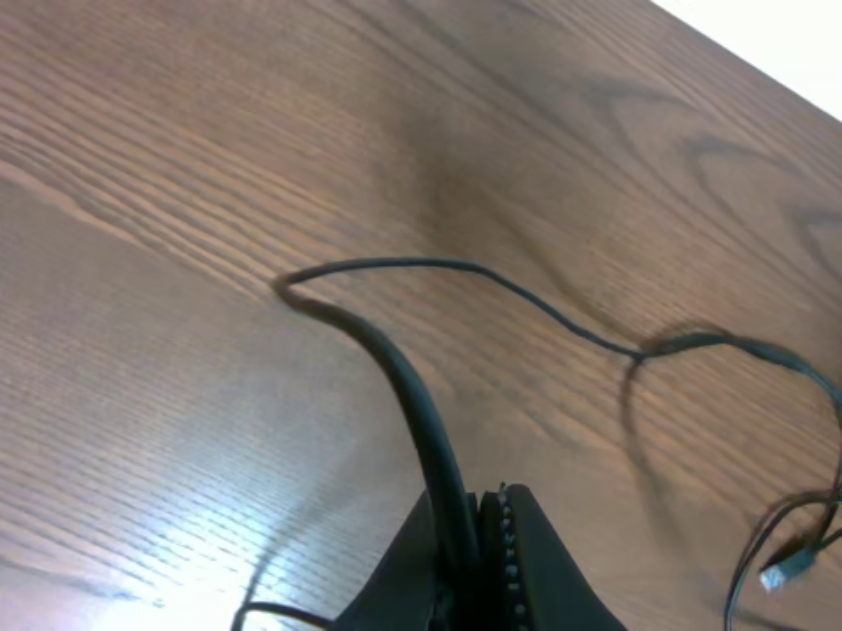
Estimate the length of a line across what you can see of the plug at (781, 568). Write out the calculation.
True size ≈ 4.8 cm
Endpoints: (763, 585), (808, 545)
Size in pixels = sqrt((808 - 763)^2 + (585 - 545)^2) = 60 px
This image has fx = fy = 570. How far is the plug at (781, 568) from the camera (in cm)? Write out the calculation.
Distance = focal length * true size / size in pixels = 570 * 4.8 / 60 = 45.6 cm
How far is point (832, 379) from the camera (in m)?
0.46
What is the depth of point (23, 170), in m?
0.34
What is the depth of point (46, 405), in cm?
33.2
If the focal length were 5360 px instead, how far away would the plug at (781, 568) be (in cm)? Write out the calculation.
Distance = focal length * true size / size in pixels = 5360 * 4.8 / 60 = 428.8 cm
